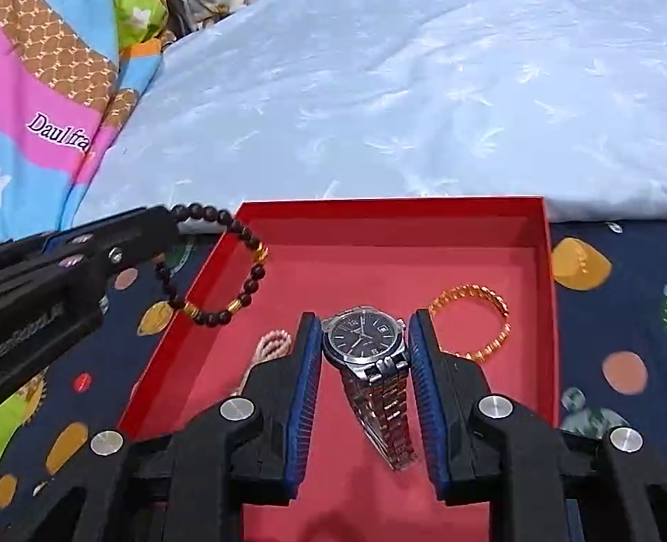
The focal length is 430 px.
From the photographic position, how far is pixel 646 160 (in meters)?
0.28

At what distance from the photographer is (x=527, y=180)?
30.5cm

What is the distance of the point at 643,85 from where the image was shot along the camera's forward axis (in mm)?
351

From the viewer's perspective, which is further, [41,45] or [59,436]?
[41,45]

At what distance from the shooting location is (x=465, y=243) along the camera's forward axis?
0.32 m

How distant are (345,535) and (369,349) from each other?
15.3cm

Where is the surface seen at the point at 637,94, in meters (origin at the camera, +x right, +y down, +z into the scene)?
(0.317, -0.177, 0.345)

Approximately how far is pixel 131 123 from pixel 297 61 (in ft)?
0.88

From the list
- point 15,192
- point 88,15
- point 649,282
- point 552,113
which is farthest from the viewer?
point 88,15

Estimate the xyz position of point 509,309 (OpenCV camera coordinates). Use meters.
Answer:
(0.117, 0.028, 0.274)

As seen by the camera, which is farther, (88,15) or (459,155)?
(88,15)

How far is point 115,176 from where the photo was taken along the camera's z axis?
1.578 feet

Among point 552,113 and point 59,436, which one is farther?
point 552,113

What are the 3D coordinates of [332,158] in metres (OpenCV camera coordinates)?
(-0.001, -0.102, 0.386)

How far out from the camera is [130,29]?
0.75 metres

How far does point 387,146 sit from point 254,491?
0.35 metres

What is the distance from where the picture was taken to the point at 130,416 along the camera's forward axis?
0.24 m

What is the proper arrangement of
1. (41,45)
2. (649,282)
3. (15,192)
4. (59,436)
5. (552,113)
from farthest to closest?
(41,45) > (15,192) > (552,113) > (59,436) > (649,282)

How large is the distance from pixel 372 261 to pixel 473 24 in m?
0.44

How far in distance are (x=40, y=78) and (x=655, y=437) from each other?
81.3 cm

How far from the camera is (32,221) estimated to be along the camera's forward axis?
1.427 feet

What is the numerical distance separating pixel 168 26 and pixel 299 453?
1066 millimetres

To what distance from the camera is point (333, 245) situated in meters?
0.36
